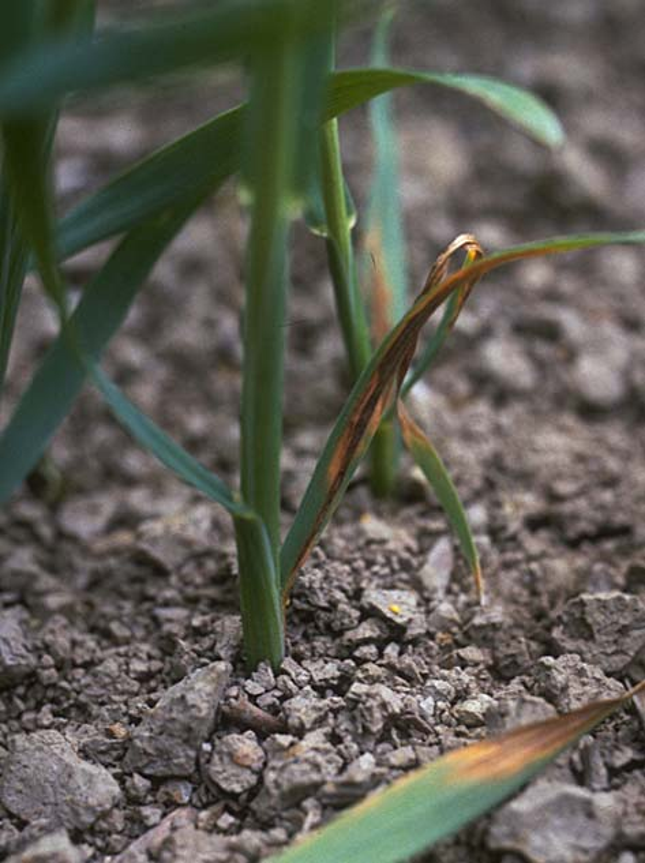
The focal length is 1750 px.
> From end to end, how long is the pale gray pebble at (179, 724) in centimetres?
2.1 centimeters
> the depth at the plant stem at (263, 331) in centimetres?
24.2 centimeters
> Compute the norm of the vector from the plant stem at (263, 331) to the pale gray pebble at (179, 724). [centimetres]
6.5 centimeters
